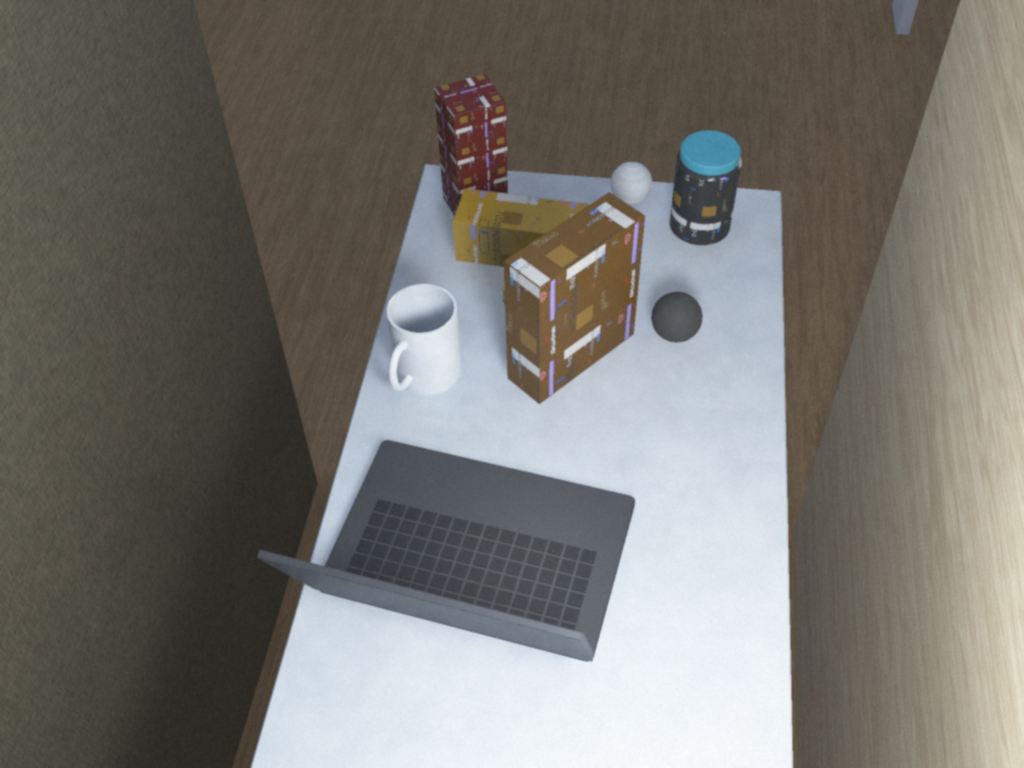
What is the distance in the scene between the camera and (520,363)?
4.641 feet

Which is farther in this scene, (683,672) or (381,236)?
(381,236)

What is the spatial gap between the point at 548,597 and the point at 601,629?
6.7 cm

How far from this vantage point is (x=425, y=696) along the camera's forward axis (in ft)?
3.903

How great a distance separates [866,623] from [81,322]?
1.133 m

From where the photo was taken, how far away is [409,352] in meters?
1.394

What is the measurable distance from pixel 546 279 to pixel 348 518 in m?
0.358

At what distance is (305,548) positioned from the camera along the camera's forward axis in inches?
93.88

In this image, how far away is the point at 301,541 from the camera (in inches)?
94.32

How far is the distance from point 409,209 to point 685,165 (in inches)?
63.87

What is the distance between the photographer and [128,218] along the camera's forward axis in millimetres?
1454

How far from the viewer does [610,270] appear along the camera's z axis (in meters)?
1.368

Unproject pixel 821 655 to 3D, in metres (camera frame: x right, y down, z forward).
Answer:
(0.526, 0.462, 1.939)

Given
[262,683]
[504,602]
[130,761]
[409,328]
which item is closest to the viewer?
[504,602]

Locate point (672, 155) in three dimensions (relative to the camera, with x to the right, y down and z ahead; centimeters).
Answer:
(44.9, -63.9, 318.8)

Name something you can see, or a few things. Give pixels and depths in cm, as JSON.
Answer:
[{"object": "ball", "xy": [676, 317], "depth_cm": 145.2}, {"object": "jar", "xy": [705, 187], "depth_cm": 153.1}]

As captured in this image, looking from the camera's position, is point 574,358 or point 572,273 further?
point 574,358

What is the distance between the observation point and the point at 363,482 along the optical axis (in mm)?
1352
